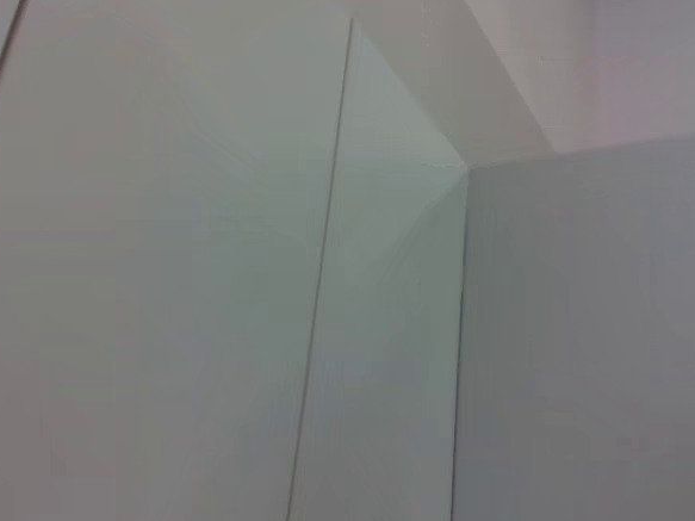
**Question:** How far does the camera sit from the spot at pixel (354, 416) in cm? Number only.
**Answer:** 78.9

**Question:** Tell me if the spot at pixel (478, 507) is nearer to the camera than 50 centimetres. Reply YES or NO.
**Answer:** NO

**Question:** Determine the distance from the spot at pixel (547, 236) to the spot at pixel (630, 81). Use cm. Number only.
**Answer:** 127.6

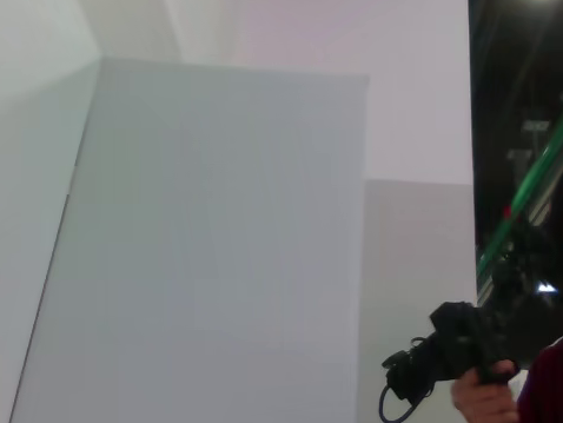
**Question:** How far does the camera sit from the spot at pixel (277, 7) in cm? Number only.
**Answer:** 216.1

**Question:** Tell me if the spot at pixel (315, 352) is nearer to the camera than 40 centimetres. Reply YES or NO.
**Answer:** NO

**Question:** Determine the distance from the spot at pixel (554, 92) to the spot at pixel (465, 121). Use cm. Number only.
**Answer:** 253.5

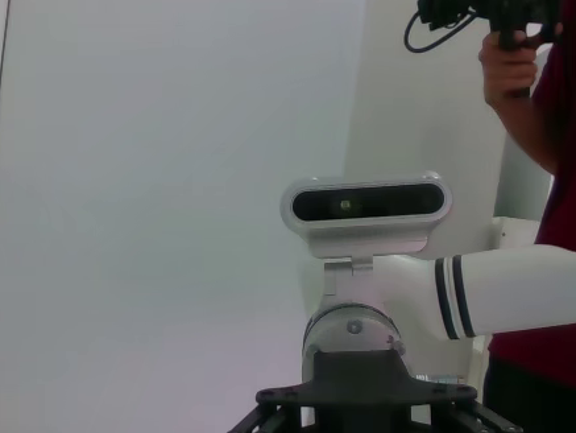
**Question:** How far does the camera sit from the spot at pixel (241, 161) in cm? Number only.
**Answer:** 83.1

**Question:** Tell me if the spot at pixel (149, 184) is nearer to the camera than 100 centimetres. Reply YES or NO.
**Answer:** YES

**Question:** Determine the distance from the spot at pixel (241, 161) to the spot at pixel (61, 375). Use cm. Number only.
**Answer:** 30.0

